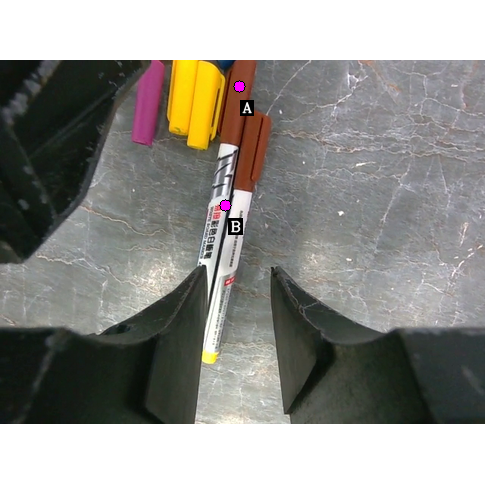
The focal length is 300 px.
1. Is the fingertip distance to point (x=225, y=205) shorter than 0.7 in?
No.
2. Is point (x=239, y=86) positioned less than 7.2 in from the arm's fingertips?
Yes.
